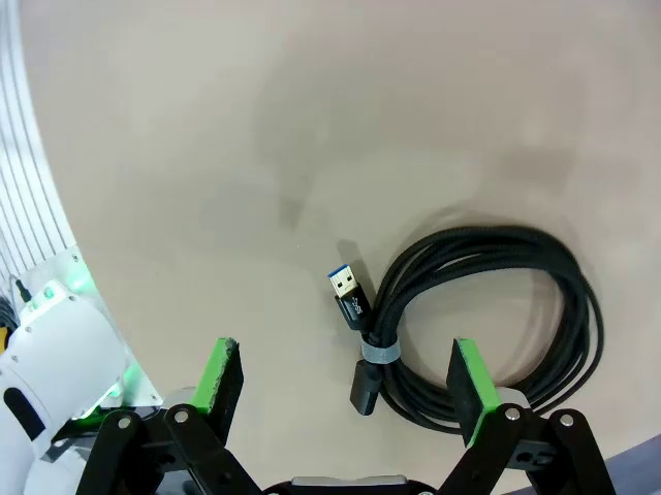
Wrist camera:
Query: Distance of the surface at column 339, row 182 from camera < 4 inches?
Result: no
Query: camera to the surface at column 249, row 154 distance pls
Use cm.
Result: around 17.6 centimeters
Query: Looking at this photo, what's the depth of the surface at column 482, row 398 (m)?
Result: around 0.102 meters
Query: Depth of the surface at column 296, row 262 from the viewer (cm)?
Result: around 19.3 centimeters
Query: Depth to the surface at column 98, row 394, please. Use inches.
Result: around 15.3 inches
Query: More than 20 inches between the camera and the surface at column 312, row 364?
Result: no
